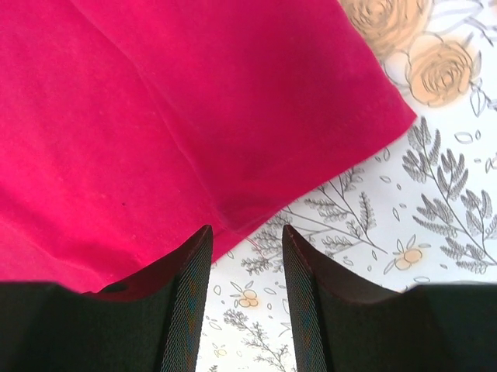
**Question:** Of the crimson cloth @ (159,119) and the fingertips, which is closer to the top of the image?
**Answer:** the crimson cloth @ (159,119)

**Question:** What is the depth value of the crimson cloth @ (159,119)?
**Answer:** 15.4 cm

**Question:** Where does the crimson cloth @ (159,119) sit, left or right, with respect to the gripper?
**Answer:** left

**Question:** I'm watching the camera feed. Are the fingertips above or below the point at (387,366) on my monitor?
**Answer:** above

